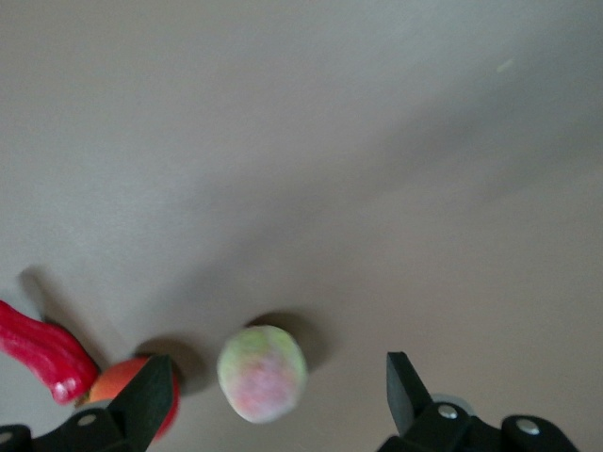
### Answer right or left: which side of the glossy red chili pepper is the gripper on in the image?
Right.

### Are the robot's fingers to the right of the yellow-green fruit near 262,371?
Yep.

